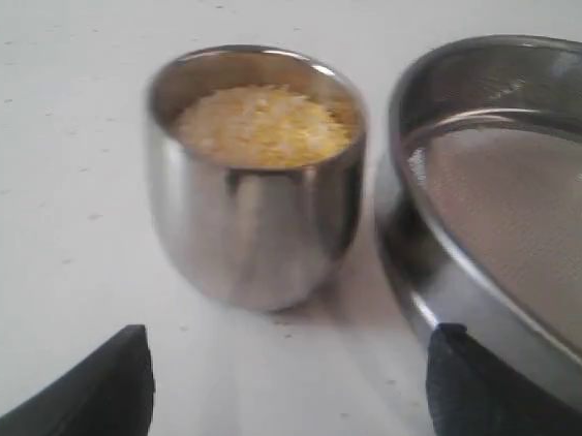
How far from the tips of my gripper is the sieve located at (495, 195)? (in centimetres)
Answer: 16.1 cm
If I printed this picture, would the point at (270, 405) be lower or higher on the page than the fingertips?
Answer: lower
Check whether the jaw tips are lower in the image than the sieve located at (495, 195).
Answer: yes
